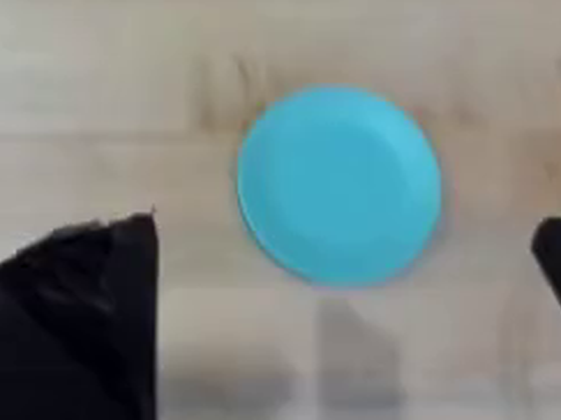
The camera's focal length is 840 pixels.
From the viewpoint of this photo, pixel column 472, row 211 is 0.498 m away.
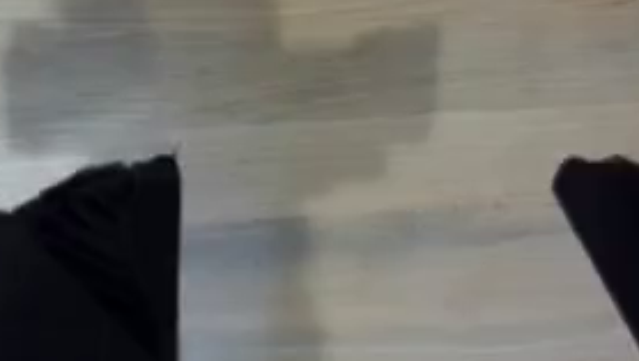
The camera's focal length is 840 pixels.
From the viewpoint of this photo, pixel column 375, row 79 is 0.388 m away.
